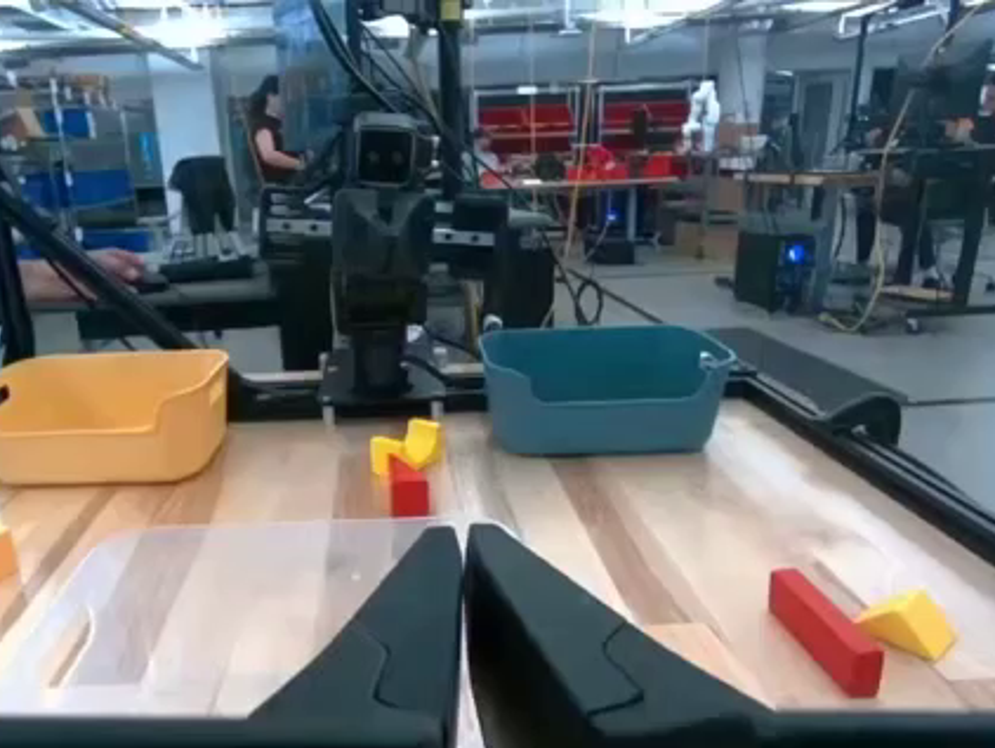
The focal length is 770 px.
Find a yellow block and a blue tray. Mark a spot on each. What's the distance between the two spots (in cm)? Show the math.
Yellow block: at (906, 624), depth ≈ 38.1 cm
Blue tray: at (581, 366), depth ≈ 74.6 cm
Difference across the image ≈ 17.5 cm
Depth difference = 74.6 − 38.1 = 36.5 cm
Total distance = √(difference across the image² + depth difference²) = √(17.5² + 36.5²) = 40.5 cm
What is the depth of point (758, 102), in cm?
414.8
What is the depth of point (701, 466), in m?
0.598
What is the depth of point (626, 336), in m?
0.738
